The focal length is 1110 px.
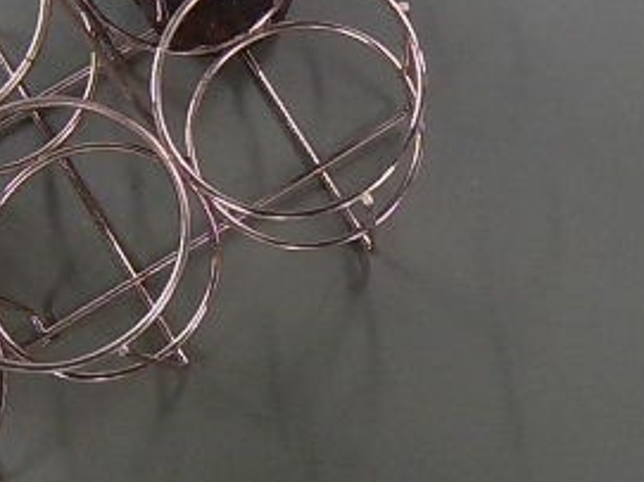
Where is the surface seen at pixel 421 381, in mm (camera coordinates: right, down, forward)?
(41, 57, 446)

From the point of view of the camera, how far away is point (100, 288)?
1.519ft

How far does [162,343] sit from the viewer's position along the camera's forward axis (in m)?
0.46

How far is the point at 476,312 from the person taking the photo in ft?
1.48

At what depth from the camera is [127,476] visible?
1.470 feet

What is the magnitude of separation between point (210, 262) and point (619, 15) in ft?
0.67

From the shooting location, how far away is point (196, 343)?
45.6 centimetres

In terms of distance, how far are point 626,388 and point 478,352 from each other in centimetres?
6.1

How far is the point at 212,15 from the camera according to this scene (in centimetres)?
43.9

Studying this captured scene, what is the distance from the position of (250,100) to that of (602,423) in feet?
0.65

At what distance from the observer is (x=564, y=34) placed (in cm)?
46.8

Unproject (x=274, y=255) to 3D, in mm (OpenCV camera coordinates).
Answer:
(-19, 6, 461)

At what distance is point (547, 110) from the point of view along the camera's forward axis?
1.519 feet

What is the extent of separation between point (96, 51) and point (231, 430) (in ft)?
0.55

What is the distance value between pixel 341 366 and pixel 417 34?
14.5cm

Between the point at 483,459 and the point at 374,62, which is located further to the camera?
the point at 374,62

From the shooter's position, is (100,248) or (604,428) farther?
(100,248)

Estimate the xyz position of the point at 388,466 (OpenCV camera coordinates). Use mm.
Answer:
(27, 90, 441)

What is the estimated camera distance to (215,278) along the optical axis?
45.3 cm

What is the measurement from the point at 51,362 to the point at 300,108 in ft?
0.47
